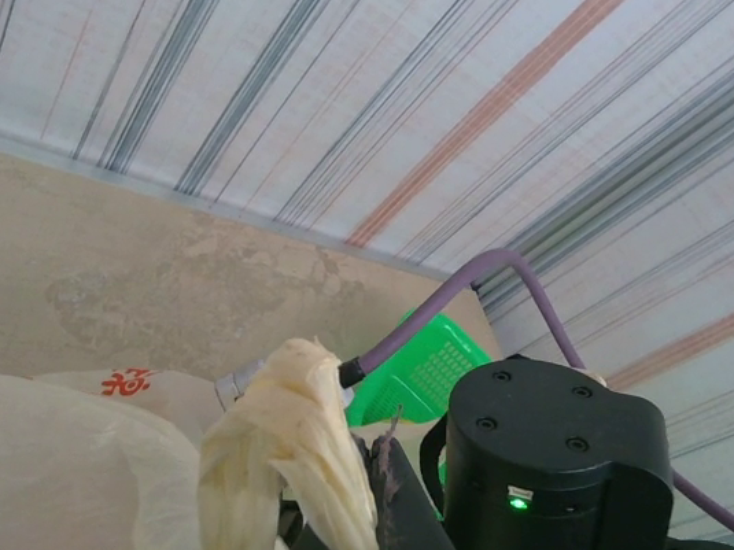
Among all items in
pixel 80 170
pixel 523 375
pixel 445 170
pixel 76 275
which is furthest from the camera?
pixel 445 170

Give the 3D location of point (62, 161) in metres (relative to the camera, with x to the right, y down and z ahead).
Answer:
(-0.311, -0.116, 0.539)

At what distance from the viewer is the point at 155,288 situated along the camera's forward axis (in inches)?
20.06

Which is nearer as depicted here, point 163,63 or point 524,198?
point 163,63

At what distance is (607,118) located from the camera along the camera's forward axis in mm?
720

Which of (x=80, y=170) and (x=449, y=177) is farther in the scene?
(x=449, y=177)

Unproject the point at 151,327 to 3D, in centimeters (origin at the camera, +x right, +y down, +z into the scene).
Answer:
(-19.6, 4.7, 48.3)

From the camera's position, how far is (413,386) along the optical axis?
65.8cm

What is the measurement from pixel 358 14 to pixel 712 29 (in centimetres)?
43.8

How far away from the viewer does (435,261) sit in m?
0.901

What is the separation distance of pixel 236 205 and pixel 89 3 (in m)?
0.279

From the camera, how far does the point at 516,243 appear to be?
910mm

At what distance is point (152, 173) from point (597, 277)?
2.154 feet

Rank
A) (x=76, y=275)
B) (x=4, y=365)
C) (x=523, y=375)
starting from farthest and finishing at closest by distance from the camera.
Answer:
(x=76, y=275)
(x=4, y=365)
(x=523, y=375)

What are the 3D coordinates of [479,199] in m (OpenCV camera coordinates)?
(0.167, -0.112, 0.799)

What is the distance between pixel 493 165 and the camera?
2.443 feet

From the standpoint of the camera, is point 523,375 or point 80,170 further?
point 80,170

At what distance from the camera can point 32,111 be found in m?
0.509

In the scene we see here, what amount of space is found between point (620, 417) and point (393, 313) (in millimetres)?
574

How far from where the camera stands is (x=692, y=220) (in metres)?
0.751

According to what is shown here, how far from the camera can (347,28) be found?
0.525m

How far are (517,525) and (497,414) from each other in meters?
0.034

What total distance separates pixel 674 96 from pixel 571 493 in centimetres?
72.8
